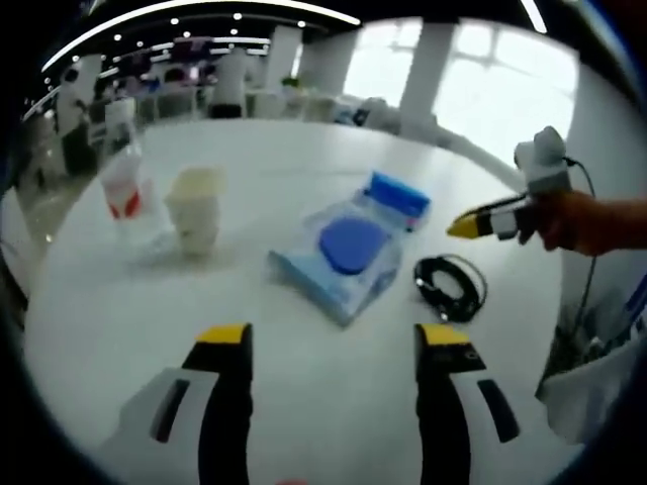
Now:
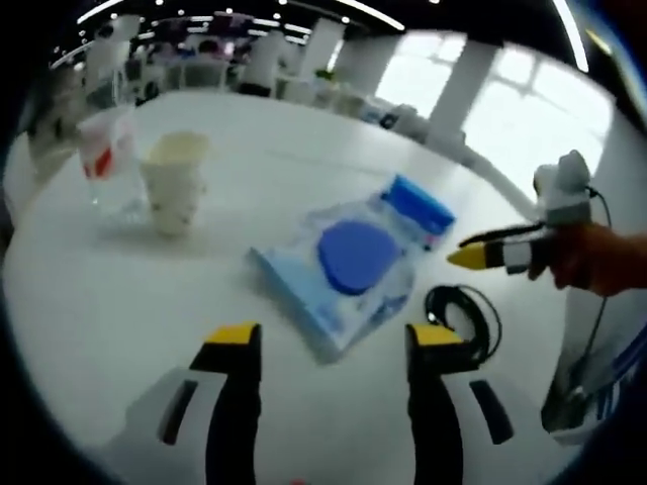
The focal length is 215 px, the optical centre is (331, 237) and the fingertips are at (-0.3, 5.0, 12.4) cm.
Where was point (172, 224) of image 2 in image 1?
[199, 246]
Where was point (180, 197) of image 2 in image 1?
[205, 222]
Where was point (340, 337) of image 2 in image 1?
[349, 306]
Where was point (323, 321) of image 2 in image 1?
[335, 296]
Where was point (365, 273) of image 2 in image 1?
[360, 257]
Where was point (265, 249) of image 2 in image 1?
[281, 249]
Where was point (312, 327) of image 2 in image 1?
[328, 301]
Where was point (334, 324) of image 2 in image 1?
[343, 297]
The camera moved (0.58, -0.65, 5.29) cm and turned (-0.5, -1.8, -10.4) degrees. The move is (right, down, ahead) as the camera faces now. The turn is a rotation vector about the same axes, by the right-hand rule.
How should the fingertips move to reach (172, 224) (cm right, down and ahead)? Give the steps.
In image 1: (199, 246)
Lens distortion: too large to triangulate
Depth ≈ 14.7 cm
Right of the camera ≈ -13.7 cm
Down from the camera ≈ -1.1 cm
Offset = (right, down, depth) - fingertips = (-13.7, -1.1, 14.7) - (-0.3, 5.0, 12.4) = (-13.4, -6.1, 2.3) cm
Between the fingers? no
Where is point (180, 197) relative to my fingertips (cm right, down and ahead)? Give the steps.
In image 1: (205, 222)
Lens distortion: too large to triangulate
Depth ≈ 13.5 cm
Right of the camera ≈ -11.8 cm
Down from the camera ≈ -3.1 cm
Offset = (right, down, depth) - fingertips = (-11.8, -3.1, 13.5) - (-0.3, 5.0, 12.4) = (-11.5, -8.1, 1.1) cm
Between the fingers? no
